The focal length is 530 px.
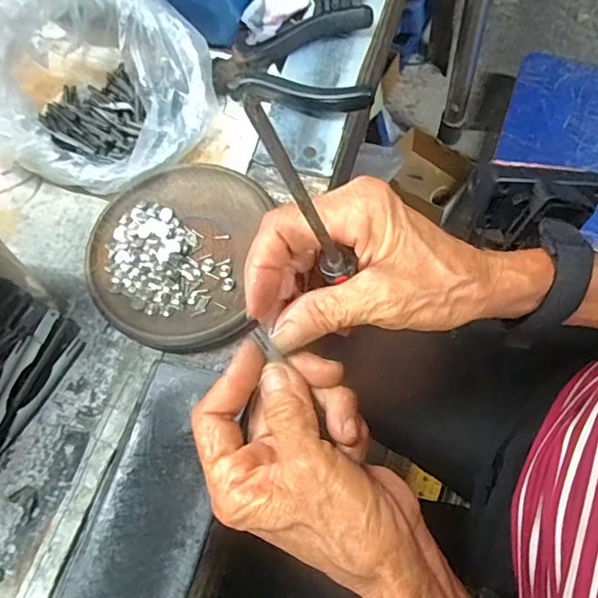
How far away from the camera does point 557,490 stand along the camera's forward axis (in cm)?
27.8

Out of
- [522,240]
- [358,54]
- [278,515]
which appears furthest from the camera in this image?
[358,54]

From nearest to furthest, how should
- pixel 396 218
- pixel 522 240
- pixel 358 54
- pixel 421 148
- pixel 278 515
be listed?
pixel 278 515, pixel 396 218, pixel 522 240, pixel 358 54, pixel 421 148

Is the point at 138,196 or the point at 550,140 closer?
the point at 138,196

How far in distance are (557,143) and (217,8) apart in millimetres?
781

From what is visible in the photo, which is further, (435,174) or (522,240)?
(435,174)

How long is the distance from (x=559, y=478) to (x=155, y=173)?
0.982 feet

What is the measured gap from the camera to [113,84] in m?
0.381

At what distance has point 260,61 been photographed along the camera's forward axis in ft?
1.248

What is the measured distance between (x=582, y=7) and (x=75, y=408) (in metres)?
1.424

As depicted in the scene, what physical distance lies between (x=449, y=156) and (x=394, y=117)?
0.174 m

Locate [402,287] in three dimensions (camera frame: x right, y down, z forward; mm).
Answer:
(44, -4, 222)

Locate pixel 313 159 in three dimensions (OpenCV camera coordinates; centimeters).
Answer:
(1.1, -8.7, 35.1)

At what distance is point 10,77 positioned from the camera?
1.165 ft

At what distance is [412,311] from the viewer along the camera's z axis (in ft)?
0.735

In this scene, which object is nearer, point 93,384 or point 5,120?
point 93,384

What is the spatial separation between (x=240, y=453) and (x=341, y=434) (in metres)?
0.044

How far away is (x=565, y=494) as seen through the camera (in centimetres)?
27.2

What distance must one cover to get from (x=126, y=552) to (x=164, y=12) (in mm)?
312

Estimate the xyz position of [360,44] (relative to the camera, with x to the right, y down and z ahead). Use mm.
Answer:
(43, -170, 378)

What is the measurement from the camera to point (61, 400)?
30.8 cm

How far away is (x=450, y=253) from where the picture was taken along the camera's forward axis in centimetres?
23.2

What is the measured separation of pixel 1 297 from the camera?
1.031ft
